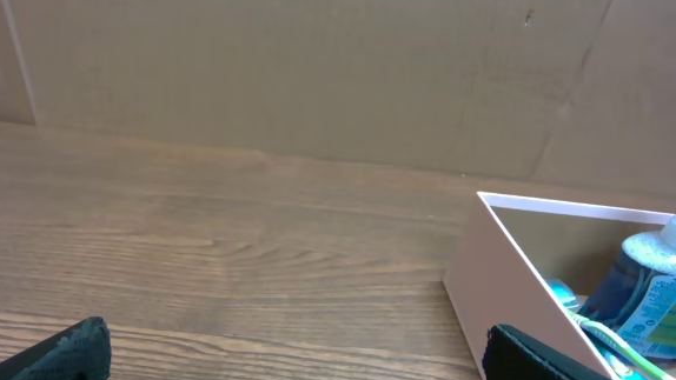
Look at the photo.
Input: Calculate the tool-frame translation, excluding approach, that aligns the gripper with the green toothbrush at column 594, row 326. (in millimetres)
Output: 230 millimetres right, 144 millimetres down
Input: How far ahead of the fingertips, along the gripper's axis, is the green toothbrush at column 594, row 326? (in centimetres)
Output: 15.3 centimetres
